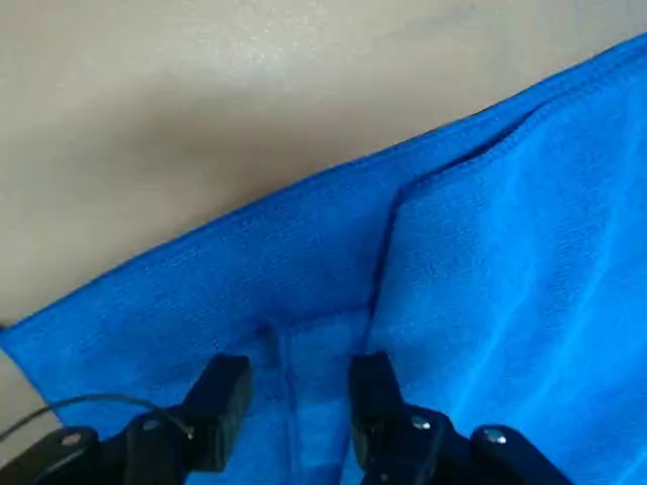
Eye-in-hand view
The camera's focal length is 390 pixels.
Query: How far does pixel column 311, row 469 lie from the point of view of this shot, in cm? No need to be exact. Spell it out.
Result: Twenty centimetres.
Query: Next, the distance between pixel column 421, row 208 and pixel column 555, row 15. (Unit: cm) No need to be exact. Spell it out.
Result: Nine centimetres.
Query: Pick the farther one: pixel column 383, row 422 or pixel column 421, row 208.
Result: Pixel column 421, row 208.
